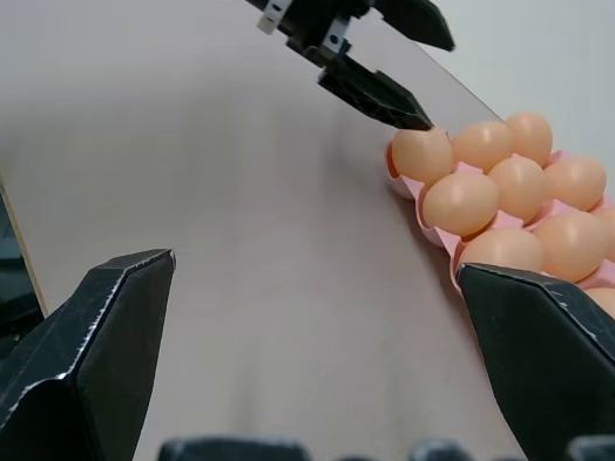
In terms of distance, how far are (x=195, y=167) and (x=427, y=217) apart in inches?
6.29

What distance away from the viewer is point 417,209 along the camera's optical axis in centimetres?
30.6

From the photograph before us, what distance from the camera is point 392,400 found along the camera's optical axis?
249 mm

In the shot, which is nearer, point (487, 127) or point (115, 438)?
point (115, 438)

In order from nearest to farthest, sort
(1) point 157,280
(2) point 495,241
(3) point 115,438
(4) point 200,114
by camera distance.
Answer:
(3) point 115,438
(1) point 157,280
(2) point 495,241
(4) point 200,114

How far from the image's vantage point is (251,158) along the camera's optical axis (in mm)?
335

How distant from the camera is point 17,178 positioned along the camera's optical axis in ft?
0.944

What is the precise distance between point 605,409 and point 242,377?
201 mm

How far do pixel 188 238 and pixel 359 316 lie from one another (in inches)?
4.53

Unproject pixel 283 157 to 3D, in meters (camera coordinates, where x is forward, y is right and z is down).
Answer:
(0.342, -0.018, -0.054)

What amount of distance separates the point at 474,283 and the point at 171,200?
239 millimetres

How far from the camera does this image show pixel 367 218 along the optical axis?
32.3 cm

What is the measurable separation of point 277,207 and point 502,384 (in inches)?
9.36

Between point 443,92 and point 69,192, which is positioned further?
point 443,92

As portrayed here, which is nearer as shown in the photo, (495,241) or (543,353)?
(543,353)

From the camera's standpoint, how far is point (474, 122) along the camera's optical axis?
0.400m

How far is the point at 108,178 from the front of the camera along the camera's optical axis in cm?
30.3

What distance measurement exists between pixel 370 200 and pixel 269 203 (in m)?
0.073

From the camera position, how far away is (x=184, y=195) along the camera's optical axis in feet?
1.000

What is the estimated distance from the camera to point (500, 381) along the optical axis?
0.088m

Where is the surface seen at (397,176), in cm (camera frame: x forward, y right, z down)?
(32.6, 6.2, -3.8)

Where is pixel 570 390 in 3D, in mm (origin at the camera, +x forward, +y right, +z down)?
(68, 38, 23)

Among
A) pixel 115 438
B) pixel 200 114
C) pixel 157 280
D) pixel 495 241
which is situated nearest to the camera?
pixel 115 438
